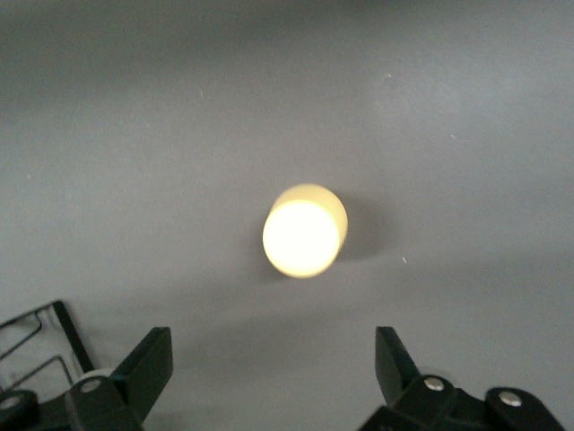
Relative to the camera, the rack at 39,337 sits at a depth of 14.8 inches.
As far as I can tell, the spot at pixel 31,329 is 14.8 inches from the camera.
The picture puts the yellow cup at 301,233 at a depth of 10.0 inches.
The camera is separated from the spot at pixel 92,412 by 3.6 inches.
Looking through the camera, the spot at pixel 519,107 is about 12.1 inches away.
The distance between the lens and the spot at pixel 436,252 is 12.9 inches.
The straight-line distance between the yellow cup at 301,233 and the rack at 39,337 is 13.0 inches.
